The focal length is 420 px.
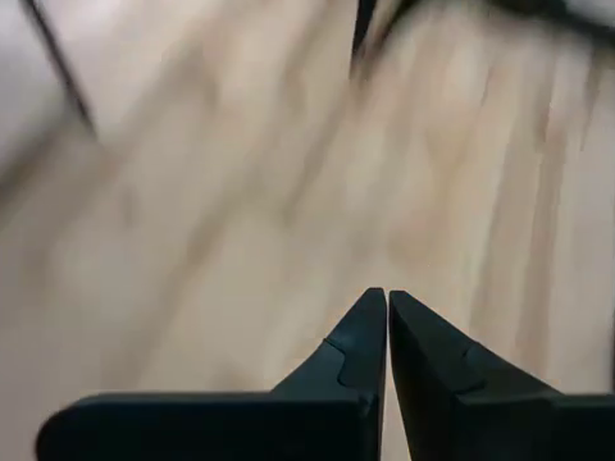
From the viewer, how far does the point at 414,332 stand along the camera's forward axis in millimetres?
77

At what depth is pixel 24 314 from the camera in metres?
0.32

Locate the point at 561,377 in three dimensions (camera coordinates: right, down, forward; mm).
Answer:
(222, 128, 338)

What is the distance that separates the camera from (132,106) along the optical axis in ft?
1.33

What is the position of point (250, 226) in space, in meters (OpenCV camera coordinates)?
(-0.048, -0.004, 0.367)

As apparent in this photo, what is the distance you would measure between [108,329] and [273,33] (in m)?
0.35

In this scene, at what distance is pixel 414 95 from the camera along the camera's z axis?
45.9cm

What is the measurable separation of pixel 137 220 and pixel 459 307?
284mm

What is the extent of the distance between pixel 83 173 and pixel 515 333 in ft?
1.31

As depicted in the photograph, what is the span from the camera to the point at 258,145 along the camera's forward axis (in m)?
0.40

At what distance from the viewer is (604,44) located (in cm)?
54.9

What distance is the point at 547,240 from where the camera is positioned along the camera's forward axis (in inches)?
15.60

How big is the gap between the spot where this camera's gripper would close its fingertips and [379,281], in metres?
0.26

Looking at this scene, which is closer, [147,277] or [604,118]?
[147,277]

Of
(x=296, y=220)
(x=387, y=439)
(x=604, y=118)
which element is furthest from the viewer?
(x=604, y=118)

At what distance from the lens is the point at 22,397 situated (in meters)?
0.29

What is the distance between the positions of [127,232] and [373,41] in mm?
346

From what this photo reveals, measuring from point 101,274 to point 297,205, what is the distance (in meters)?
0.17

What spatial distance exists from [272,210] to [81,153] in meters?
0.17

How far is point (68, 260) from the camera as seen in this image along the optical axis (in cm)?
33.8

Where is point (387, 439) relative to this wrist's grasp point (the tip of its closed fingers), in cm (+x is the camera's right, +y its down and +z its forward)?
(3.9, 13.8, 19.7)

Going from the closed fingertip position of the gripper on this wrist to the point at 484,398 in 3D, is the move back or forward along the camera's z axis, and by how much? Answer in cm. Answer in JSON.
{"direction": "back", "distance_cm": 5.6}

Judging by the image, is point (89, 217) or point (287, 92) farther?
point (287, 92)

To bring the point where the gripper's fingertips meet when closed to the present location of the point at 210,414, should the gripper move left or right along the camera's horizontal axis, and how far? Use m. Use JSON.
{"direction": "left", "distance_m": 0.029}

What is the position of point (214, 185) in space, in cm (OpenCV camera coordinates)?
(-8.2, -4.1, 38.1)

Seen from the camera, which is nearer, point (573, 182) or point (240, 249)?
point (240, 249)

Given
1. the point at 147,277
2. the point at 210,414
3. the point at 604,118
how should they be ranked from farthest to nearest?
the point at 604,118, the point at 147,277, the point at 210,414
